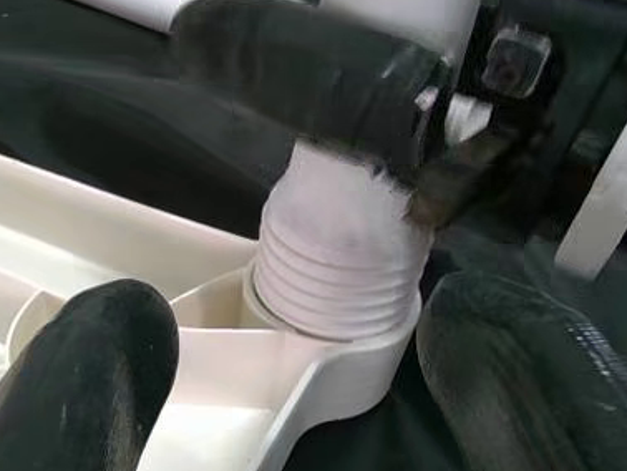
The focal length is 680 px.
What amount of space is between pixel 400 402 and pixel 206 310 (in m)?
0.079

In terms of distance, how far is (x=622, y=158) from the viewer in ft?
0.431

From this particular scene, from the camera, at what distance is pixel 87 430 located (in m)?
0.061

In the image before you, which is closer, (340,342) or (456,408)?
(456,408)

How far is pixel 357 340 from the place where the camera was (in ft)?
0.723

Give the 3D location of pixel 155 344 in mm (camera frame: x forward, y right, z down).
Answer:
(84, -20, 14)

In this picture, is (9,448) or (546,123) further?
(546,123)

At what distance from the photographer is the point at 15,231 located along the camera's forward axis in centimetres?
28.0

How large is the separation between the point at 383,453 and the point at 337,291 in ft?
0.199

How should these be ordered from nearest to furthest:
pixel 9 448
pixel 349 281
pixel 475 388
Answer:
pixel 9 448 → pixel 475 388 → pixel 349 281

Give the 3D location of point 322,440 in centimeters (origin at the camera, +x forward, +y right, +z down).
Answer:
(23.1, 0.3, 7.1)

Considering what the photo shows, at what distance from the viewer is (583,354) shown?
73mm

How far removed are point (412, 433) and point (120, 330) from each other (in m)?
0.181

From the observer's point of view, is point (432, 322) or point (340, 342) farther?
point (340, 342)

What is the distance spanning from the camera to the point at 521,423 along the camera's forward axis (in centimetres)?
7.2

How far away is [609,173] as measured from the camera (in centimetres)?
13.3

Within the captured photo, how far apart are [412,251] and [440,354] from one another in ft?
0.407

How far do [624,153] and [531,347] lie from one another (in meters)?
0.069

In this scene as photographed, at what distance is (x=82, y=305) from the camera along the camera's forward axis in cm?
8.3

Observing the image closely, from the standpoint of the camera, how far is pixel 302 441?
22.9cm

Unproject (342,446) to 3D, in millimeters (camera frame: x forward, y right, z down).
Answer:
(230, 9, 73)

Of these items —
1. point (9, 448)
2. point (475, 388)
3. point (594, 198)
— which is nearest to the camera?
point (9, 448)

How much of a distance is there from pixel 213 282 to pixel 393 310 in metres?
0.065
